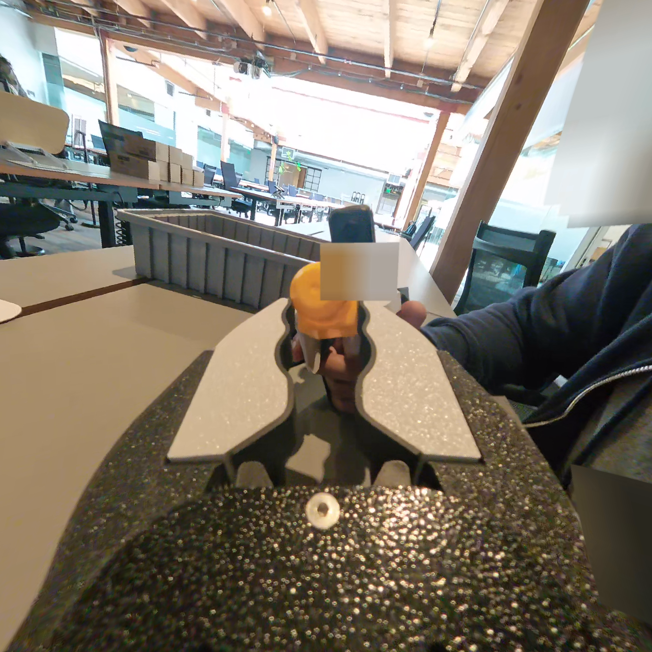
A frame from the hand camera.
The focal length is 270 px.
| range delta the spot at x=417, y=83 minus the grey bin at pixel x=211, y=254 (centimetres) | 448.0 |
| range delta the spot at x=433, y=288 minus the table at pixel x=88, y=352 (centimetres) | 64.0 |
| range delta the spot at x=182, y=177 minus the spot at x=575, y=447 (centimetres) | 220.8 |
